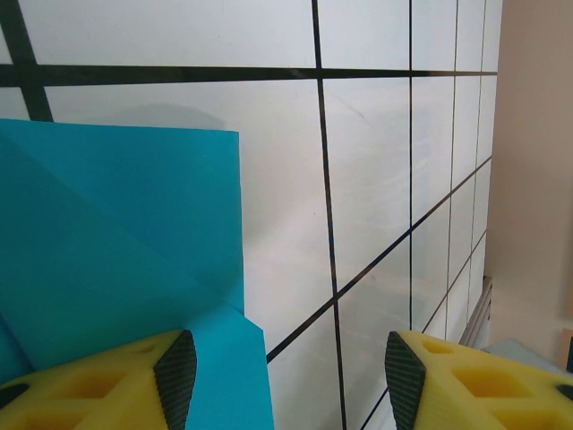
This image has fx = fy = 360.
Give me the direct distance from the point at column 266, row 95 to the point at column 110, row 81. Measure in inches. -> 2.0
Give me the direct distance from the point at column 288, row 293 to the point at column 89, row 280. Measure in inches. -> 3.1
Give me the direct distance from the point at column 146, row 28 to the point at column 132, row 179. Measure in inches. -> 1.4
